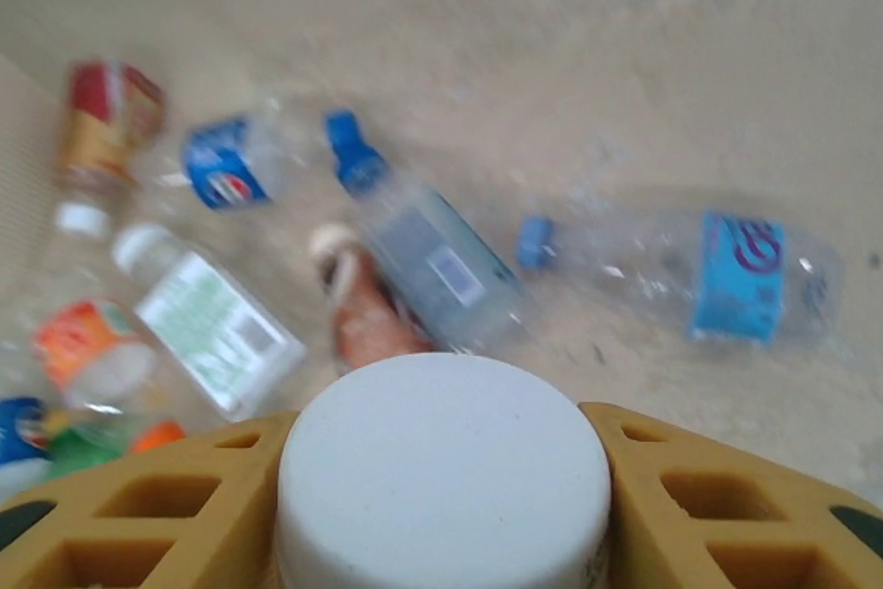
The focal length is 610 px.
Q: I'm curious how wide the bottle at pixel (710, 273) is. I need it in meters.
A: 0.070 m
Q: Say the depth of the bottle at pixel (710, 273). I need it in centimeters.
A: 30.4 cm
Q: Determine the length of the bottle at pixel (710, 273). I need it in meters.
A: 0.181 m
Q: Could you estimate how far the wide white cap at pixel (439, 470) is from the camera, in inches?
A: 2.7 in
